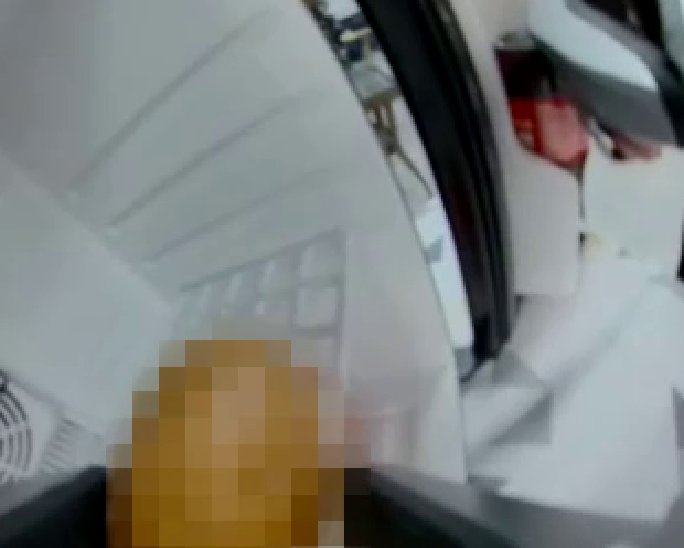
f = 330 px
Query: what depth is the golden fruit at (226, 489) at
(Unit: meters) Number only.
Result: 0.057
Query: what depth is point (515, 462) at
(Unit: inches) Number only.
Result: 10.7
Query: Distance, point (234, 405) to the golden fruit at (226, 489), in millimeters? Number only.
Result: 20
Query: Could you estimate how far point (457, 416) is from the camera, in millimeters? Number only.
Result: 282
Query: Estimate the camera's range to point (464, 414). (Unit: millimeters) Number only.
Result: 321
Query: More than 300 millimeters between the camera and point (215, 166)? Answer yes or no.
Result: No.
